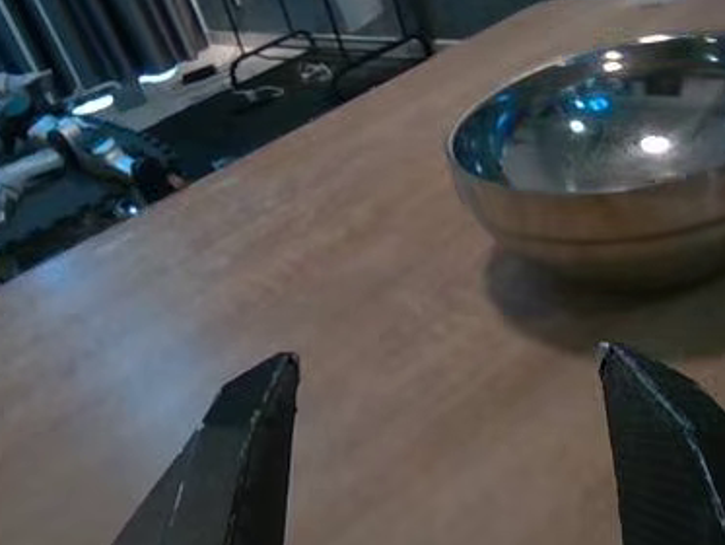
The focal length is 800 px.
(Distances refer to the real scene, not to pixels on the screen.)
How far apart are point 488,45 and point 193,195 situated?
31.4 centimetres

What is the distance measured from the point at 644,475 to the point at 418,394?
23.8 centimetres

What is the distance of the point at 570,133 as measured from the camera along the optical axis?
37.7 centimetres

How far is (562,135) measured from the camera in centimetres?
37.7

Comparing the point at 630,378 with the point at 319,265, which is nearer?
the point at 630,378

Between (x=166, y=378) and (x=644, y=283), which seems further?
(x=166, y=378)

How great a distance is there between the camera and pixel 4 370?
44.2 centimetres

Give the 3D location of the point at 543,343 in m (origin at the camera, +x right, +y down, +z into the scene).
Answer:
(0.077, 0.031, 0.332)

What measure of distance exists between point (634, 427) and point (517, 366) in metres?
0.231

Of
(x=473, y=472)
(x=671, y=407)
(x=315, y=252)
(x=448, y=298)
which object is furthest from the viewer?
(x=315, y=252)

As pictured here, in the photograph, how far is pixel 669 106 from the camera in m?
0.366

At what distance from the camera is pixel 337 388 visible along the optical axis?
34.8 cm

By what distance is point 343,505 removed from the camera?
291 mm

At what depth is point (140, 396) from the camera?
0.381m

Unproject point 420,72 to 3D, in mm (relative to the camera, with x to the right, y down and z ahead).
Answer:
(53, -180, 715)

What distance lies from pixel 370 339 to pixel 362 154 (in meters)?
0.238

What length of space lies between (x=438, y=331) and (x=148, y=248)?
0.253 meters

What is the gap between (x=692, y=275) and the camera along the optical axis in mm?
307

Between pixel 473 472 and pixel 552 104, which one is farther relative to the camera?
pixel 552 104

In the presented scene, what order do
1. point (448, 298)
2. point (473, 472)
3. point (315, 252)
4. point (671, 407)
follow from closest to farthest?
point (671, 407) → point (473, 472) → point (448, 298) → point (315, 252)

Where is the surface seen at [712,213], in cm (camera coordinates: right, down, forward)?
(12.6, -2.1, 28.0)

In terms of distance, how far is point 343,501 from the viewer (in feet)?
0.958

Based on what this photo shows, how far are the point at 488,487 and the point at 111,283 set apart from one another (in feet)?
1.030
